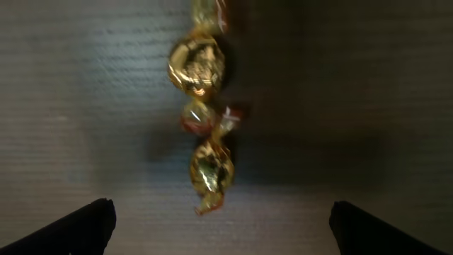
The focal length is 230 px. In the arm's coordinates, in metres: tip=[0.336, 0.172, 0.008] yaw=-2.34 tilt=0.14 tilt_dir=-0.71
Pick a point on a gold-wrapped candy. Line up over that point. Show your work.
Gold-wrapped candy: pixel (197, 57)
Where the gripper would land: (226, 188)
Gap right in the picture ≈ -0.013 m
Gap up in the picture ≈ 0.058 m
Picture right, in the arm's axes = (cos(yaw), sin(yaw)) = (cos(-2.34), sin(-2.34)) = (-0.696, -0.718)
Picture up, in the arm's axes = (-sin(yaw), cos(yaw)) = (0.718, -0.696)
Move = gap right × picture right + gap up × picture up = -0.013 × (-0.696, -0.718) + 0.058 × (0.718, -0.696) = (0.051, -0.031) m
Target = tip + move = (0.336, 0.172) + (0.051, -0.031) = (0.387, 0.141) m
Distance to move = √(0.051² + (-0.031)²) = 0.060 m
Lined up to begin with (within 0.02 m)? 0.060 ≥ 0.02, so no
